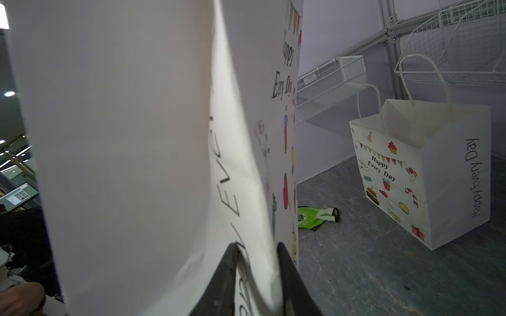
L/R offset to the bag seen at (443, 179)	right by 36.1 centimetres
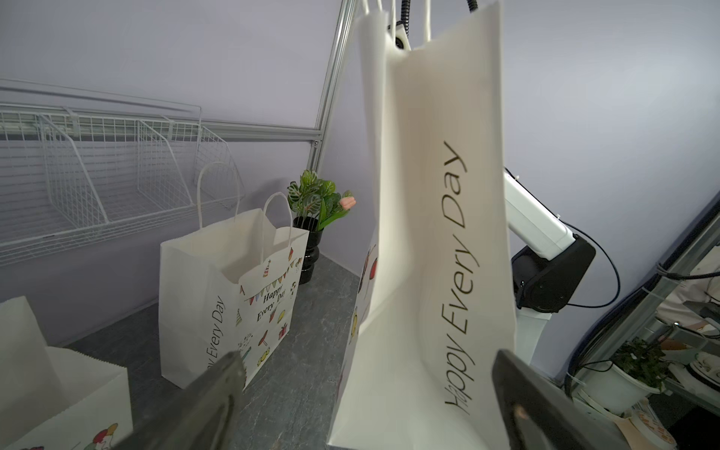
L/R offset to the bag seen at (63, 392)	left by 26.3 centimetres
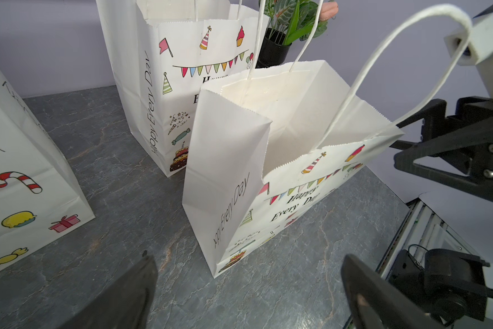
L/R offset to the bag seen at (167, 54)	left by 9.5 centimetres
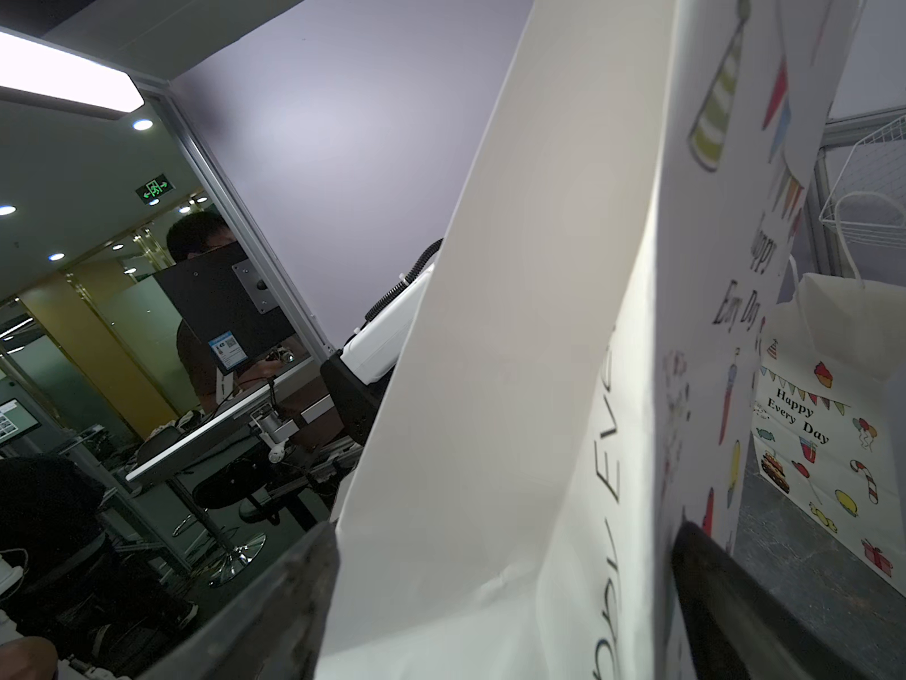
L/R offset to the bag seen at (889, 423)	right by 34.5 centimetres
